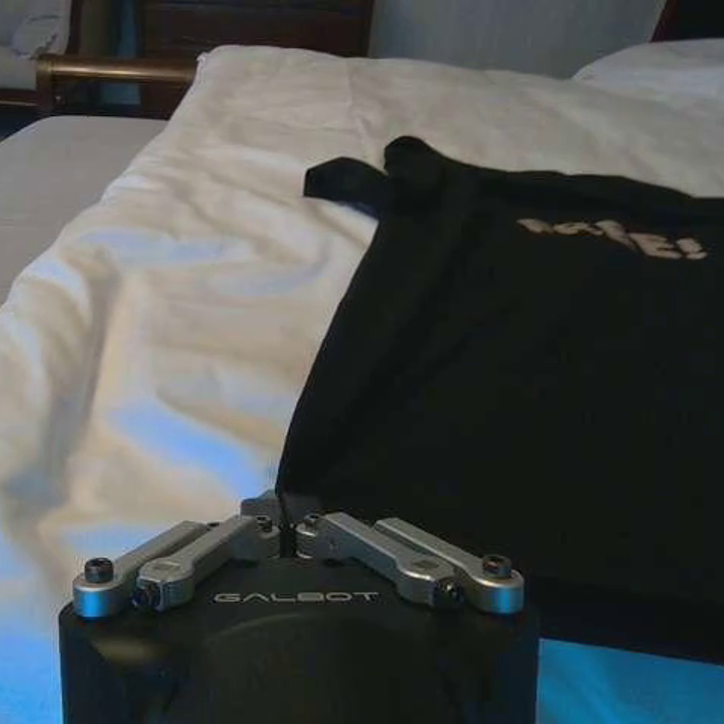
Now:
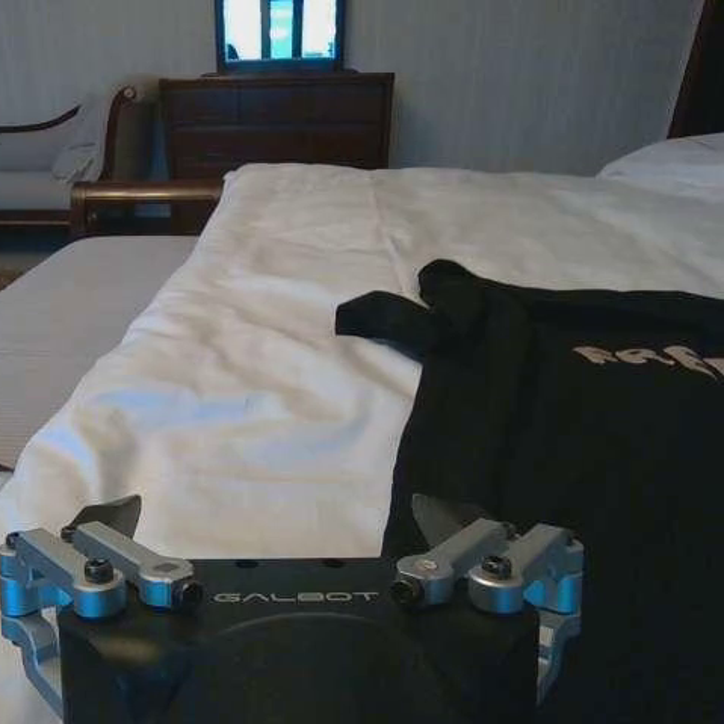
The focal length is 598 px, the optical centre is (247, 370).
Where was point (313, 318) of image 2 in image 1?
[283, 182]
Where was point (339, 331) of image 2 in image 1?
[306, 193]
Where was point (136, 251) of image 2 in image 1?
[106, 131]
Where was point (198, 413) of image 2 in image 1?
[176, 253]
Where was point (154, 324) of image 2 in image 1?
[133, 182]
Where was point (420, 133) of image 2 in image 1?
[402, 28]
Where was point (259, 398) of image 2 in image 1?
[231, 243]
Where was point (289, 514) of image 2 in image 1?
[255, 330]
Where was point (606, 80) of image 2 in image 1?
out of view
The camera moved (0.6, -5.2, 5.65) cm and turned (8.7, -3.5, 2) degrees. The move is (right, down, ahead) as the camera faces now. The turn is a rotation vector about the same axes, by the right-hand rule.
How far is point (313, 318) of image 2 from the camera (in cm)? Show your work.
In image 1: (283, 182)
Lens distortion: small
With the camera's turn undone = (283, 182) rotated by (-8.7, 3.5, -2) degrees = (313, 276)
Parallax in y = 276 - 318 = -42 px
Pixels from centre = 276 - 370 = -94 px
Depth = (focal length × move down - pixels from centre × move ahead) / parallax = (598 × (-5.2) - (-94) × 5.65) / (-42) = (-3109.6 - (-531.1)) / (-42) = -2578.5 / (-42) = 61.4 cm
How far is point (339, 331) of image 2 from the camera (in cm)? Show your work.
In image 1: (306, 193)
Lens distortion: small
With the camera's turn undone = (306, 193) rotated by (-8.7, 3.5, -2) degrees = (336, 285)
Parallax in y = 285 - 331 = -46 px
Pixels from centre = 285 - 370 = -85 px
Depth = (focal length × move down - pixels from centre × move ahead) / parallax = (598 × (-5.2) - (-85) × 5.65) / (-46) = (-3109.6 - (-480.25)) / (-46) = -2629.35 / (-46) = 57.2 cm
